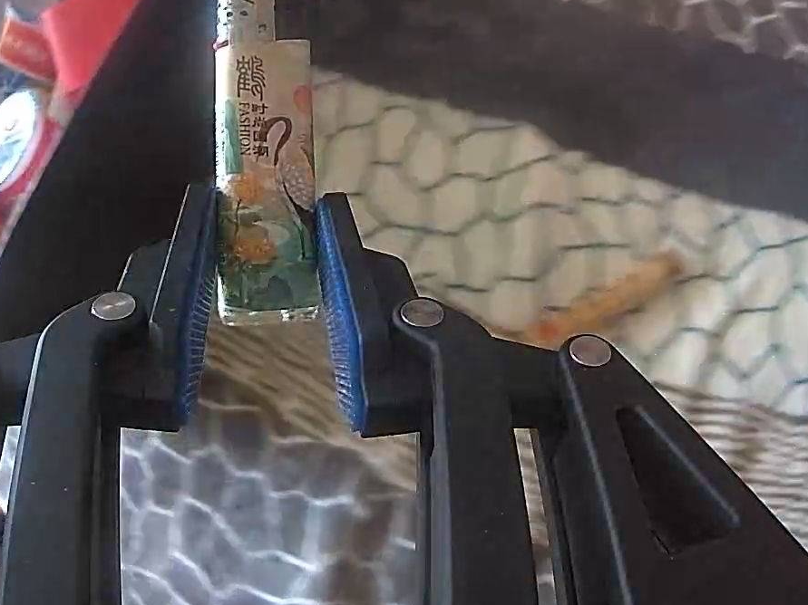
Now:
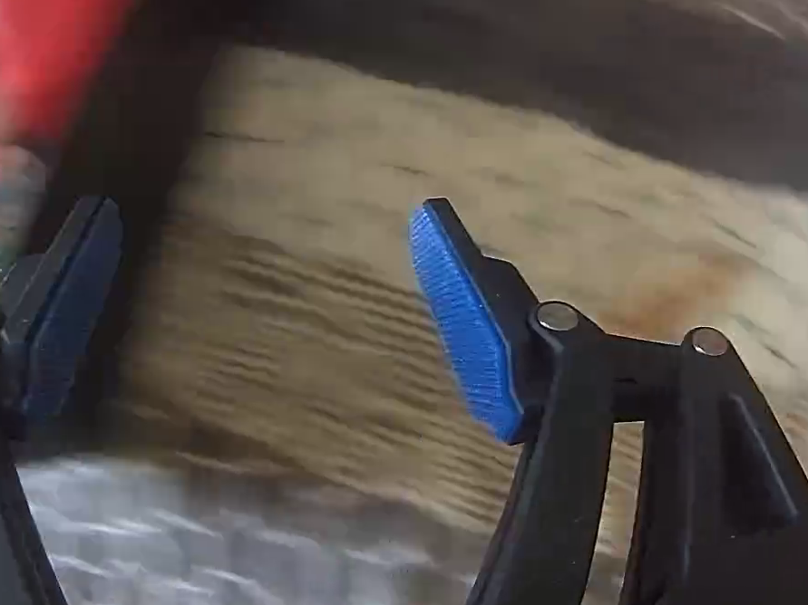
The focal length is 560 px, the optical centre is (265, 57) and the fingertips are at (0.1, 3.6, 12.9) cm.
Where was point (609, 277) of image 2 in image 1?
[564, 276]
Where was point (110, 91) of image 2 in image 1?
[130, 99]
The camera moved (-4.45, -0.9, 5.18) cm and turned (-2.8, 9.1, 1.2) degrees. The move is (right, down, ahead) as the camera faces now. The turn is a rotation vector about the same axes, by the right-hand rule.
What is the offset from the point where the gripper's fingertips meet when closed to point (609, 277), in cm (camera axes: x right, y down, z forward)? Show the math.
Same point in image 1: (564, 276)
Lens distortion: too large to triangulate
Estimated depth ≈ 19.7 cm
Right of the camera ≈ 15.1 cm
Down from the camera ≈ 9.6 cm
From the fingertips = (right, down, depth) - fingertips = (15.1, 9.6, 19.7) - (0.1, 3.6, 12.9) = (15.0, 6.0, 6.8) cm
Between the fingers? no
